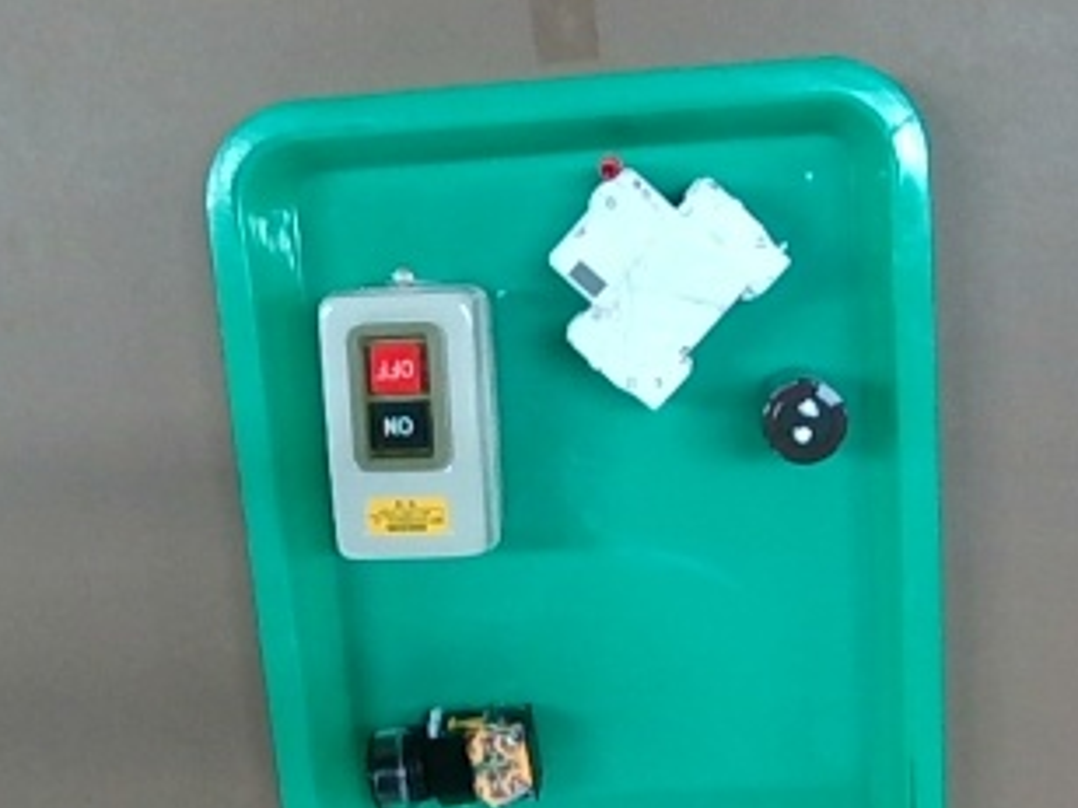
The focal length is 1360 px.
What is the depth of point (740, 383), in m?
0.526
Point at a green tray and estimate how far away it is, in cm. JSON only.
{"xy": [715, 617], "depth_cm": 54.7}
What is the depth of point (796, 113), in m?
0.489
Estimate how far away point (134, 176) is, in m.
0.526
